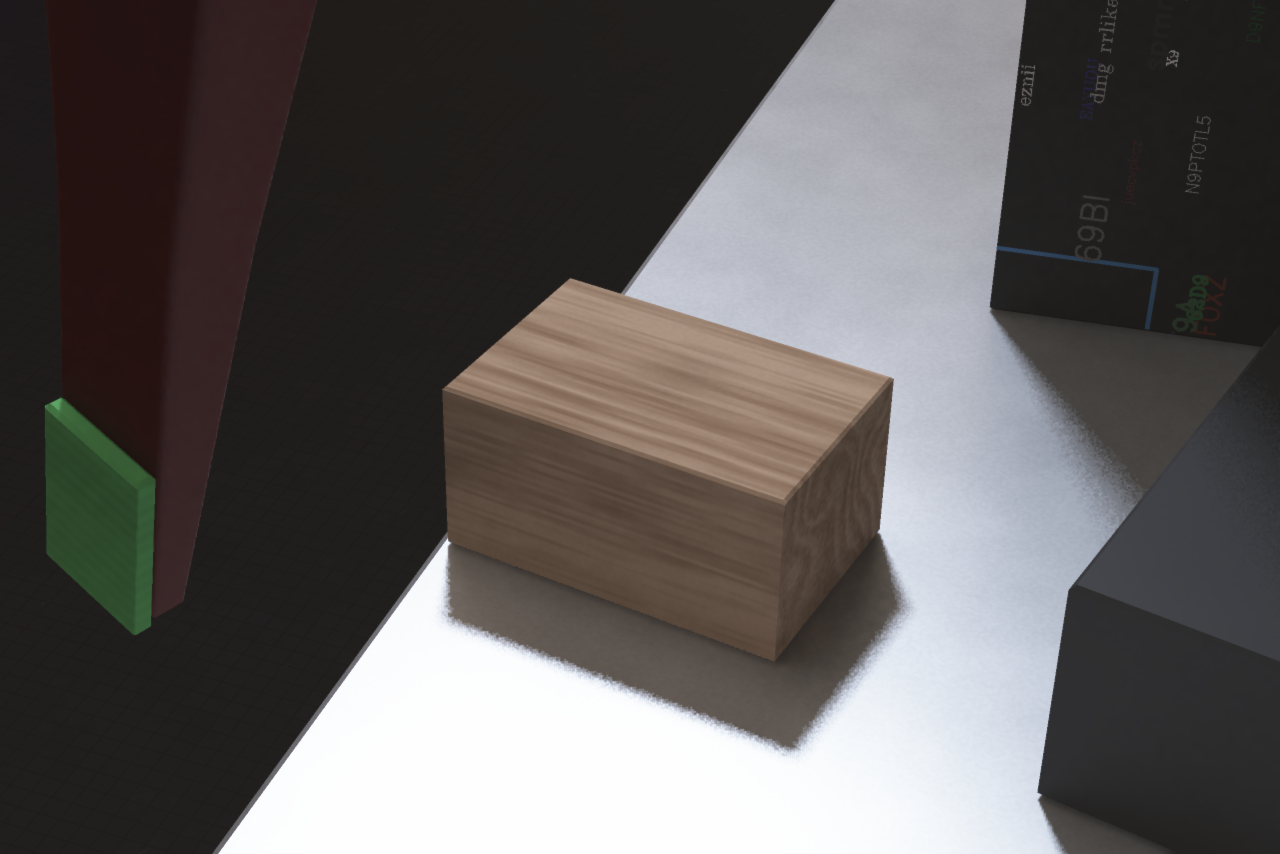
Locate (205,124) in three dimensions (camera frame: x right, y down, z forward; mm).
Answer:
(-35, -25, 191)

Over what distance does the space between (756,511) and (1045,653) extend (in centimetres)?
5.5

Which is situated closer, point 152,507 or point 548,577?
point 152,507

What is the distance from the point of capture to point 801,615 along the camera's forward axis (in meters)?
0.374

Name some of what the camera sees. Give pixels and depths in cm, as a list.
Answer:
- block (667,464): 36.0 cm

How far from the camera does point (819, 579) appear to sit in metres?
0.377

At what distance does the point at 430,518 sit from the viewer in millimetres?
1678

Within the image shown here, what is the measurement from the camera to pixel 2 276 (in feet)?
6.369

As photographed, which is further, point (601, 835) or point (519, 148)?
point (519, 148)

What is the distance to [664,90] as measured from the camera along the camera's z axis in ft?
7.356

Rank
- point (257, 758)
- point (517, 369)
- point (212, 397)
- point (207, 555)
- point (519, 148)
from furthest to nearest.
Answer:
point (519, 148), point (207, 555), point (257, 758), point (517, 369), point (212, 397)

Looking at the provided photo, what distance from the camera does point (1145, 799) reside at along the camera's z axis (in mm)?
334

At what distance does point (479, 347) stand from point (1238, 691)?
1565mm

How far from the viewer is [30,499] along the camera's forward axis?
5.539 ft

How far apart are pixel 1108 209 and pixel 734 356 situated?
0.095 m

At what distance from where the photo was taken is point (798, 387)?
0.377 metres

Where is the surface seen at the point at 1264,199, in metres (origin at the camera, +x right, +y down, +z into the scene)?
(0.115, -0.042, 0.431)

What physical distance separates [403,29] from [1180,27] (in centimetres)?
198.3
